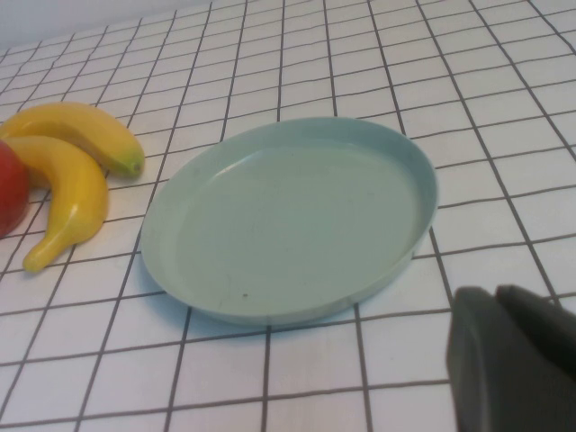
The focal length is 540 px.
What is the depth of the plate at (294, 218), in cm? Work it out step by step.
Physical size ≈ 17.9 cm
Edge pixels: (142, 251), (436, 192)
Size in the image = √((436 - 142)² + (251 - 192)²) = 300 px
Distance from the camera = focal length · physical size / size in the image = 540 · 17.9 / 300 = 32.2 cm
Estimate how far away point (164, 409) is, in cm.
26.2
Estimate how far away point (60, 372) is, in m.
0.292
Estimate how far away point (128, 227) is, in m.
0.378
